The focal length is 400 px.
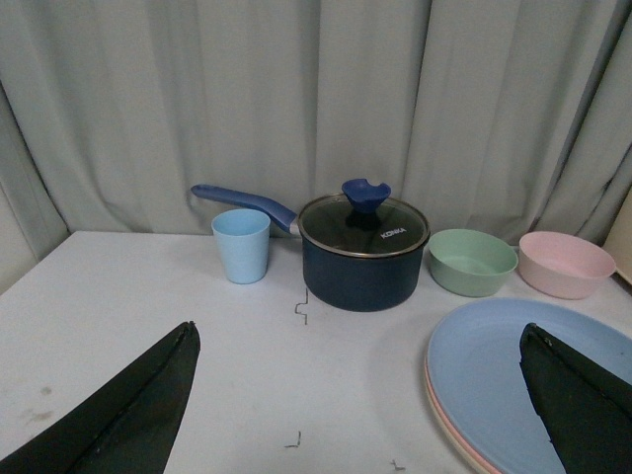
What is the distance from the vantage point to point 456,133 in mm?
519

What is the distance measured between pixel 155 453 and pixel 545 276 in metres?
0.561

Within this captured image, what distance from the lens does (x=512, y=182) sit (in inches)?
22.72

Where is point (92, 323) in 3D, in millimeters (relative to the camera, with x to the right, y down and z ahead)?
(-273, 98, 478)

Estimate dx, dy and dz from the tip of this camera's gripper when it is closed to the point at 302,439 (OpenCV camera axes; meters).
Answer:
(-0.021, 0.154, 0.248)

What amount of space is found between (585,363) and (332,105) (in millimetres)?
469

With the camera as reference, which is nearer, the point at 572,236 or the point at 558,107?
the point at 558,107

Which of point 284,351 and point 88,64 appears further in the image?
point 88,64

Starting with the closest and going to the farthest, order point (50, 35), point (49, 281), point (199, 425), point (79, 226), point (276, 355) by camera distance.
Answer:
point (199, 425) < point (276, 355) < point (50, 35) < point (49, 281) < point (79, 226)

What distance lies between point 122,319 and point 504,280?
19.24 inches

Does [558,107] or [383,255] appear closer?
[383,255]

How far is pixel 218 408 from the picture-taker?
37.7 cm

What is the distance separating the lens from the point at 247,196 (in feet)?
1.863

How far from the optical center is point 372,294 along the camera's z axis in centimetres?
48.1

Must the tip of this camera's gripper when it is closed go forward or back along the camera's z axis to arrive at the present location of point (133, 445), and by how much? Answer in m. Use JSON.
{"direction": "back", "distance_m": 0.030}

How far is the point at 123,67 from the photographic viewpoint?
0.482m

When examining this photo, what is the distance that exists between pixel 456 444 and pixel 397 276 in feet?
0.643

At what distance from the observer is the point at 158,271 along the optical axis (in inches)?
22.36

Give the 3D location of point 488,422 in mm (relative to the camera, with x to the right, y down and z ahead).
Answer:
(157, 163, 356)

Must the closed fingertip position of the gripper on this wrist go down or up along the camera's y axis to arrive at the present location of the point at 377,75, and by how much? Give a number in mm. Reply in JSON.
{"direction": "up", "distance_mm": 228}

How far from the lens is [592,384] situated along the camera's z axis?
0.252 feet

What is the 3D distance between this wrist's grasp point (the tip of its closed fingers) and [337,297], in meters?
0.397

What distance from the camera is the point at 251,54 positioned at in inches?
18.68

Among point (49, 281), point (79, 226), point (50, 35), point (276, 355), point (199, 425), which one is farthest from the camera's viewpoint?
point (79, 226)

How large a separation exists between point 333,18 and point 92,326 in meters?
0.462

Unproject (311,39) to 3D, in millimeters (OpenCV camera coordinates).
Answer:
(-5, -246, 472)

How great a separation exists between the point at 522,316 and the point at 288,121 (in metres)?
0.378
